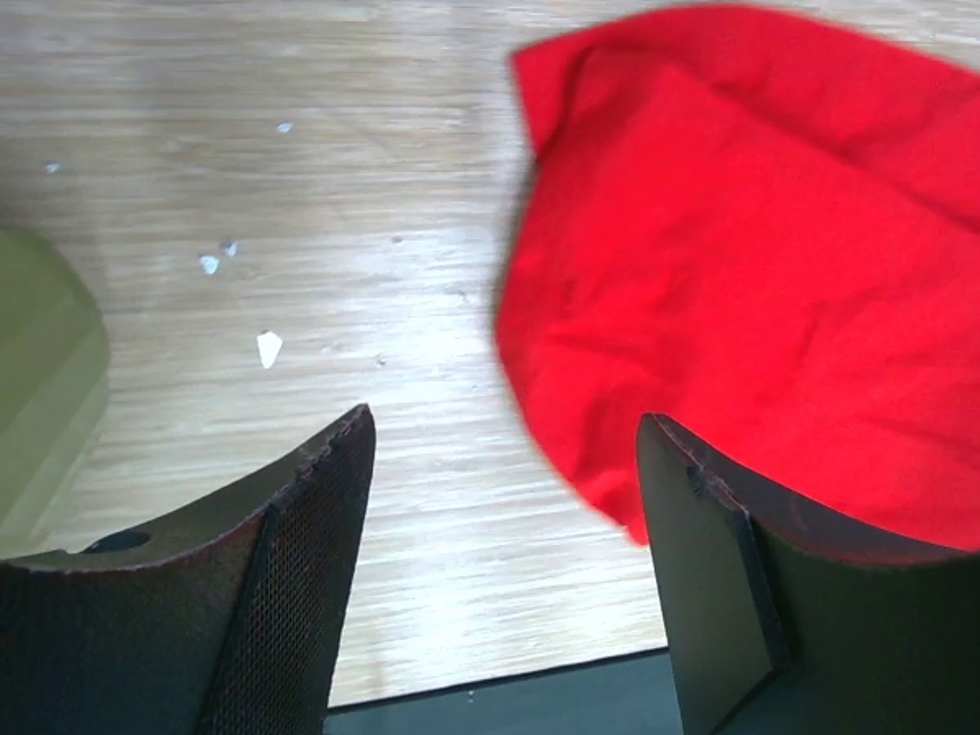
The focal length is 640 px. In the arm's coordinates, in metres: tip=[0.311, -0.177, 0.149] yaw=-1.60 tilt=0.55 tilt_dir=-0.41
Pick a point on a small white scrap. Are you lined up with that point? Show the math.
Small white scrap: at (270, 342)
Where the gripper would land: (441, 273)
Offset right in the image ≈ -0.073 m
Offset up in the image ≈ -0.025 m
Image right, in the arm's axes = (cos(yaw), sin(yaw)) = (cos(-1.60), sin(-1.60)) = (-0.029, -1.000)
Image up, in the arm's axes = (-sin(yaw), cos(yaw)) = (1.000, -0.029)
Move = offset right * image right + offset up * image up = -0.073 * (-0.029, -1.000) + (-0.025) * (1.000, -0.029) = (-0.023, 0.074) m
New position = tip + move = (0.311, -0.177) + (-0.023, 0.074) = (0.288, -0.103) m
Length of the move = sqrt((-0.023)^2 + 0.074^2) = 0.077 m
Lined up (within 0.02 m)? 0.077 >= 0.02, so no
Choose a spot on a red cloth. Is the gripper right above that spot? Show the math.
Red cloth: at (782, 244)
Where the gripper would land: (441, 273)
Offset right in the image ≈ 0.159 m
Offset up in the image ≈ 0.007 m
Image right, in the arm's axes = (cos(yaw), sin(yaw)) = (cos(-1.60), sin(-1.60)) = (-0.029, -1.000)
Image up, in the arm's axes = (-sin(yaw), cos(yaw)) = (1.000, -0.029)
Move = offset right * image right + offset up * image up = 0.159 * (-0.029, -1.000) + 0.007 * (1.000, -0.029) = (0.002, -0.159) m
New position = tip + move = (0.311, -0.177) + (0.002, -0.159) = (0.313, -0.336) m
Length of the move = sqrt(0.002^2 + (-0.159)^2) = 0.159 m
Lined up (within 0.02 m)? 0.159 >= 0.02, so no
